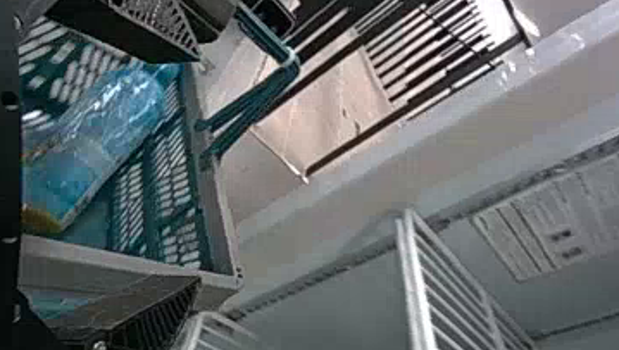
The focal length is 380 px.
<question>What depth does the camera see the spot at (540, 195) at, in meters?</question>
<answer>Around 0.325 m</answer>
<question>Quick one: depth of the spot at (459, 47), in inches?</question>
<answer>Around 134.7 in</answer>
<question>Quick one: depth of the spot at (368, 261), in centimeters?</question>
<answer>Around 40.1 cm</answer>
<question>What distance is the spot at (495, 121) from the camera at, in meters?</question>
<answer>Around 0.281 m</answer>
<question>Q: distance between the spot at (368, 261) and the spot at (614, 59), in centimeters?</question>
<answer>Around 27.8 cm</answer>
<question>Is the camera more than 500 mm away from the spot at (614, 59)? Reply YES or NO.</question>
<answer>NO</answer>
